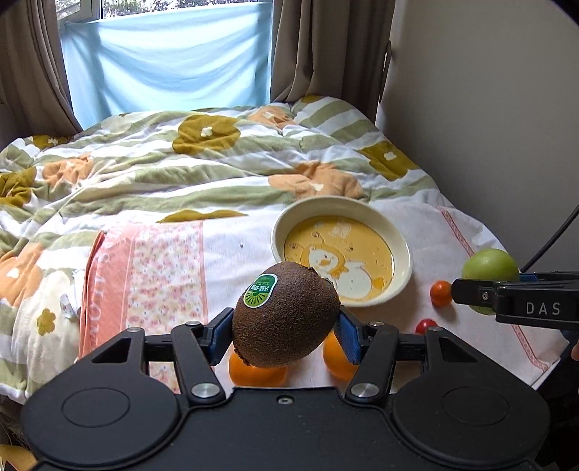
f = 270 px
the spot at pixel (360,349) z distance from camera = 3.8 in.
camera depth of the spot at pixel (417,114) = 41.2 in.
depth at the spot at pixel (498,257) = 6.0 in.
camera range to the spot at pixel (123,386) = 2.2 in.
